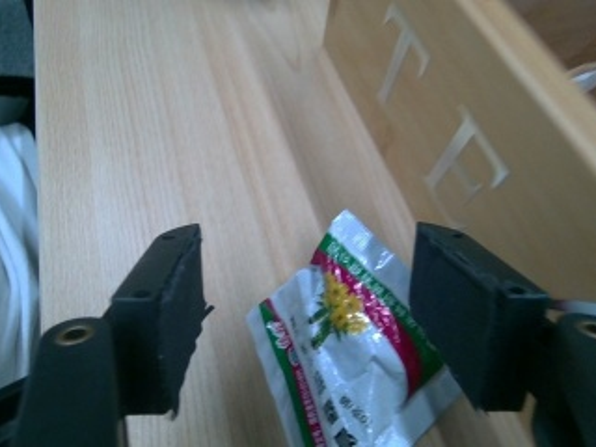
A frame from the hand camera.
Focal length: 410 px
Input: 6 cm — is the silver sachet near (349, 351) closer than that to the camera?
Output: No.
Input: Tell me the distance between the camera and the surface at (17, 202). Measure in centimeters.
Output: About 21.2 cm.
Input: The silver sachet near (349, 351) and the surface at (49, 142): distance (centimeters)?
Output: About 15.2 cm.
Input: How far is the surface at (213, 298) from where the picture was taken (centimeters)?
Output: About 14.5 cm.
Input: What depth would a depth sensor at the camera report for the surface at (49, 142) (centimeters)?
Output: About 17.0 cm.
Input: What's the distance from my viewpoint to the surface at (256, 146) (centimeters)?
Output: About 18.0 cm.
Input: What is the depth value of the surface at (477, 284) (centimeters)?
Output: About 7.6 cm.
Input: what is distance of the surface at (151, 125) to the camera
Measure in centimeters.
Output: About 17.9 cm.
